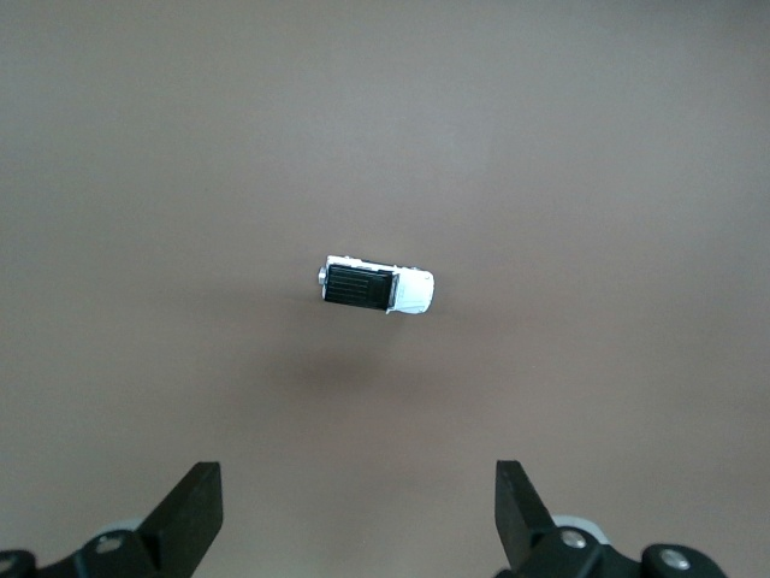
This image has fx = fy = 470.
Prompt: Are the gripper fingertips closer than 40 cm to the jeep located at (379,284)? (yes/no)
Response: yes

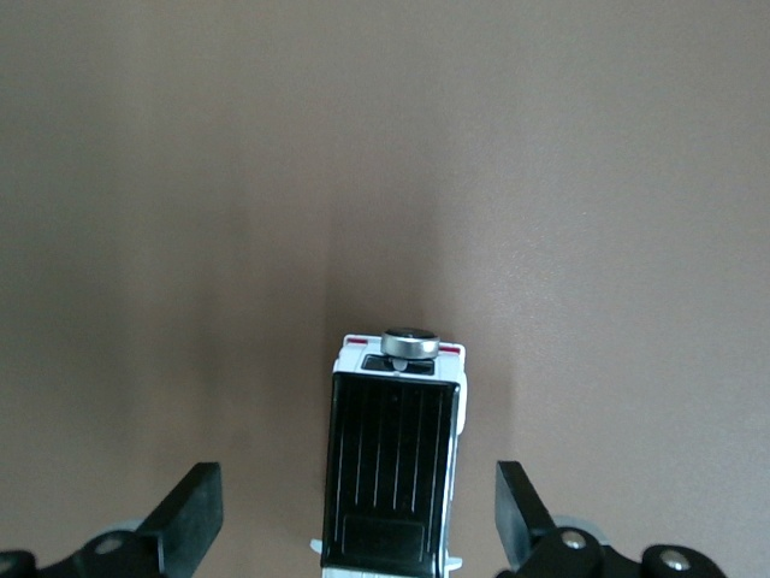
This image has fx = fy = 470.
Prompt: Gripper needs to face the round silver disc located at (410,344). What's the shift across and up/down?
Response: right 1.8 cm / up 4.5 cm

